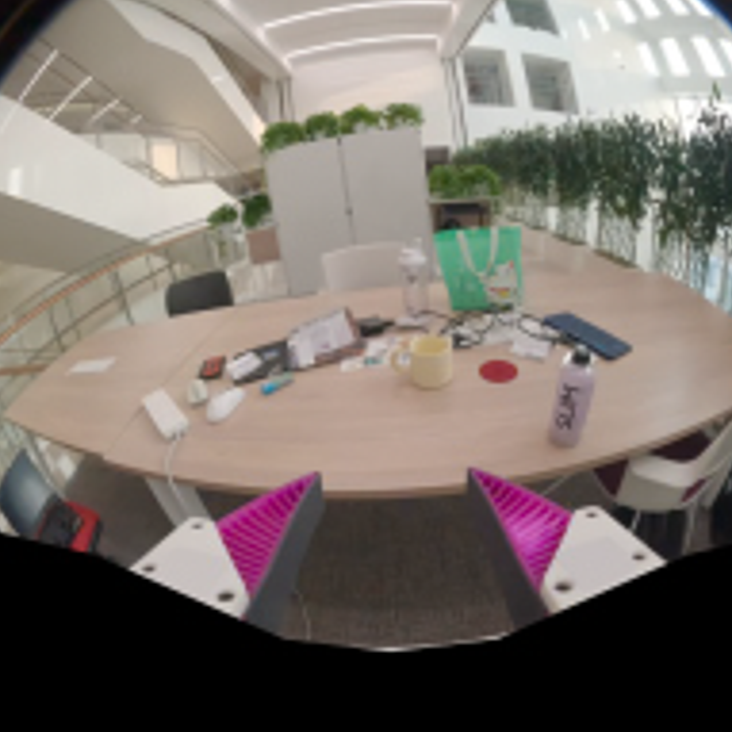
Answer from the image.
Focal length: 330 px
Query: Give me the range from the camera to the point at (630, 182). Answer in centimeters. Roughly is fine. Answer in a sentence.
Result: The estimated depth of the point at (630, 182) from the camera is 197 cm.
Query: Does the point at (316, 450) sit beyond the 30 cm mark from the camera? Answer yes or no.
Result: yes
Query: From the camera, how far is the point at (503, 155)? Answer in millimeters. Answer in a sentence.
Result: The point at (503, 155) lies at roughly 4015 mm from the camera.
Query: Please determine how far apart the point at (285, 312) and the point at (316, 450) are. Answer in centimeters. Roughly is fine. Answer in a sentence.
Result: Between the point at (285, 312) and the point at (316, 450), the distance is 82 cm.
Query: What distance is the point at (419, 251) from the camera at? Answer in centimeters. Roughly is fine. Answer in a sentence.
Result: From where the picture was taken, the point at (419, 251) is about 97 cm away.
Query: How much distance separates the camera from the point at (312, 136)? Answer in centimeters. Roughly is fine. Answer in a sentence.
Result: Seen from the camera, the point at (312, 136) lies at a depth of 275 cm.
